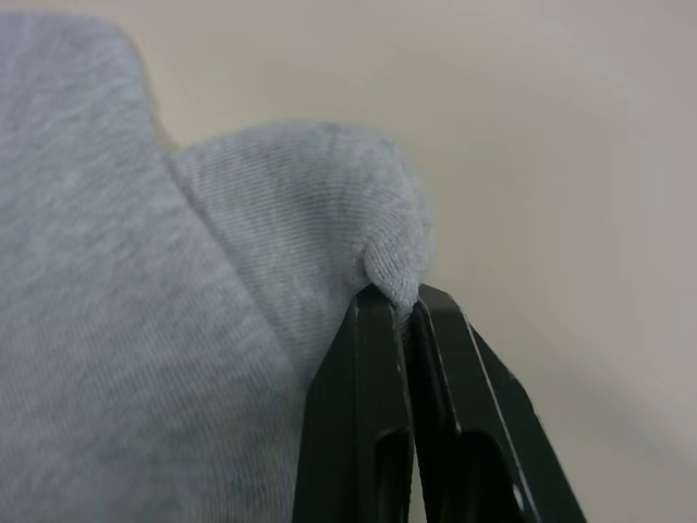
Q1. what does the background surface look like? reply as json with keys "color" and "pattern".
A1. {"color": "cream", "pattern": "plain"}

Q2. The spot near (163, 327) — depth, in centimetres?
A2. ~8.0 cm

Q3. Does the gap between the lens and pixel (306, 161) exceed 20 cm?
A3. no

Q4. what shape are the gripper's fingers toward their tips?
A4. tapered, narrowing to the tips

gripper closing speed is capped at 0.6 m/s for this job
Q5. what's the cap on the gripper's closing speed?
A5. 0.6 m/s

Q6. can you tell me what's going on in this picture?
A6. a black gripper is pinching a fold of soft grey fabric in front of a plain, pale surface.

